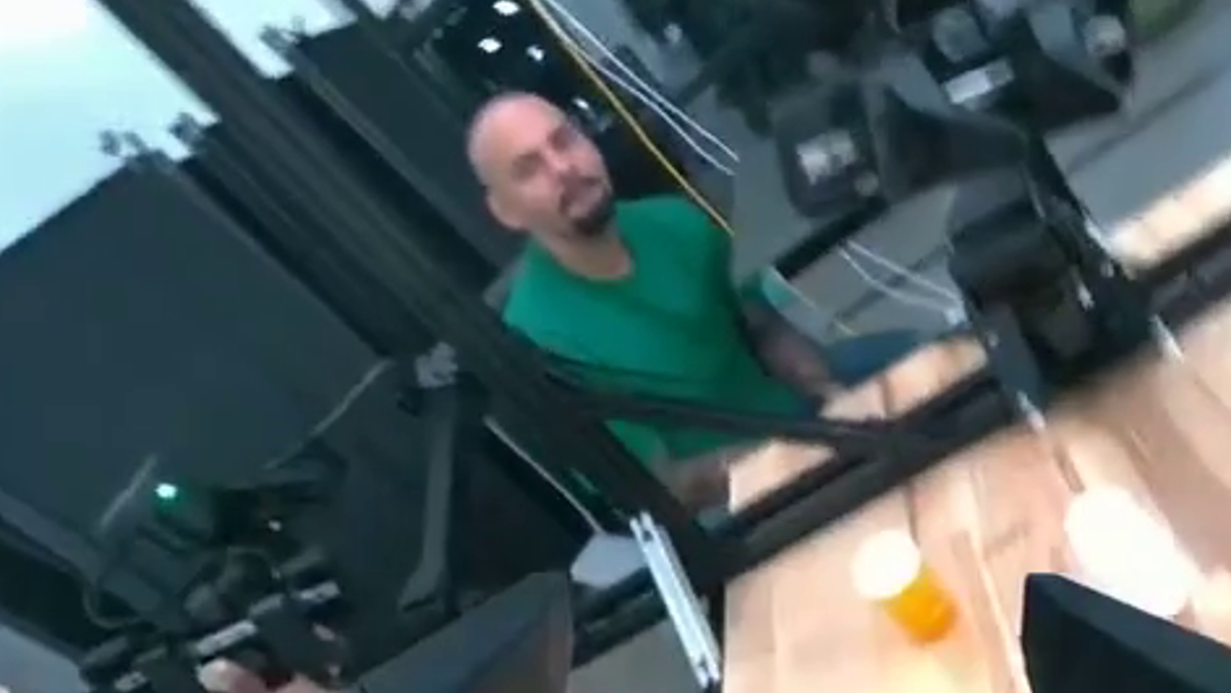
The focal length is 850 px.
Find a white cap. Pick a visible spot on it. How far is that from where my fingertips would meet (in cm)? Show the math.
Where the fingertips would meet: pixel (812, 602), depth ≈ 10.9 cm
White cap: pixel (889, 558), depth ≈ 55.4 cm
Forward = object depth - fingertip depth = 55.4 - 10.9 = 44.5 cm
Right of the fingertips ≈ 9.4 cm
Down from the fingertips ≈ 4.7 cm
Distance = √(forward² + right² + down²) = √(44.5² + 9.4² + 4.7²) = 45.7 cm
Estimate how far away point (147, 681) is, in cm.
60.9
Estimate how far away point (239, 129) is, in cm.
54.7
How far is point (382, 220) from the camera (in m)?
0.594
